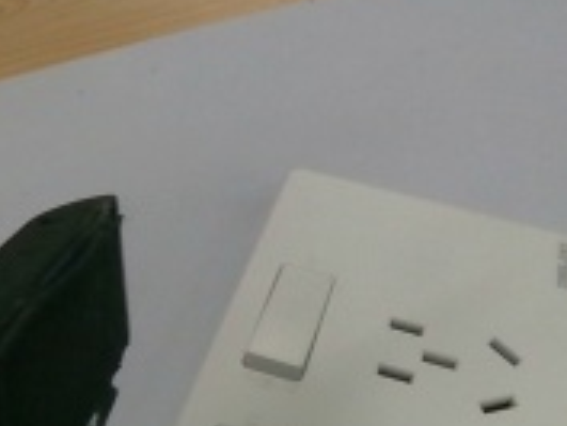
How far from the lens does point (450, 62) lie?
0.269m

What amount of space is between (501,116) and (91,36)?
18.0 cm

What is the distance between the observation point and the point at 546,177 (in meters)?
0.230

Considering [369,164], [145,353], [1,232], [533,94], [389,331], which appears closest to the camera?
[389,331]

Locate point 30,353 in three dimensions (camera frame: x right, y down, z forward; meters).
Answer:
(-0.025, 0.014, 0.071)

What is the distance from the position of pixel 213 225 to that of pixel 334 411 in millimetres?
82

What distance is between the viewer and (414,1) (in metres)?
0.296

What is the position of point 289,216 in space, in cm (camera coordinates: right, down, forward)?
(0.2, 0.1, 18.4)

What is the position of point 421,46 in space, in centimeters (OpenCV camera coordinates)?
(5.6, -6.7, 27.6)

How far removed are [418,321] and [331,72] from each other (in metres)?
0.128

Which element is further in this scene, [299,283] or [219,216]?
[219,216]

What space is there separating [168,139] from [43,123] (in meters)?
0.044

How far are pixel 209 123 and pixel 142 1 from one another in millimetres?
115

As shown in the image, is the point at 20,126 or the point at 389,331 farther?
the point at 20,126

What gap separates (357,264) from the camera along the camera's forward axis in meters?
0.174

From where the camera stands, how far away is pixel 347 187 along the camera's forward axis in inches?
7.54

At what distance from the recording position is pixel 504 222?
184 mm

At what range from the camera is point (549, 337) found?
0.533ft

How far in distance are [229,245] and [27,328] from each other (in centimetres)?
13.8

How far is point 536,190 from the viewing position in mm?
225

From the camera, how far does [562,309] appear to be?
0.550 feet

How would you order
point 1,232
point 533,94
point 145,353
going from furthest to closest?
point 533,94
point 1,232
point 145,353

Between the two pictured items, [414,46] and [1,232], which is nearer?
[1,232]
